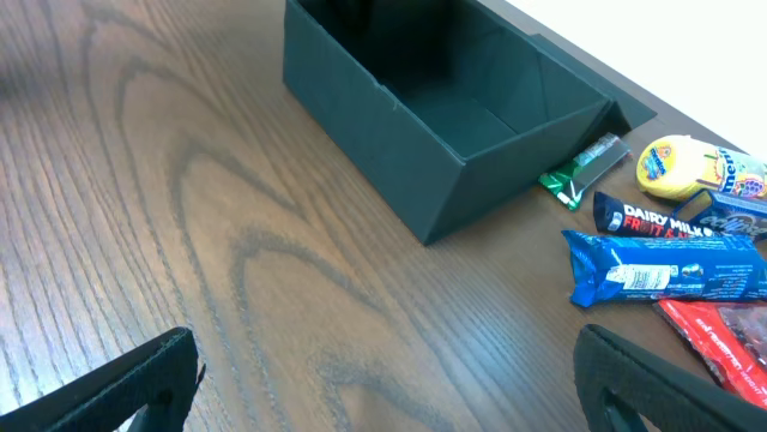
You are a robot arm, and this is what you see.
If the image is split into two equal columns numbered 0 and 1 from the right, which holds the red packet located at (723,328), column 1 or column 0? column 0
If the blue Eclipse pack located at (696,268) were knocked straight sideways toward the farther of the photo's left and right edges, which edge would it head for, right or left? left
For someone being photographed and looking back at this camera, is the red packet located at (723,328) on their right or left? left
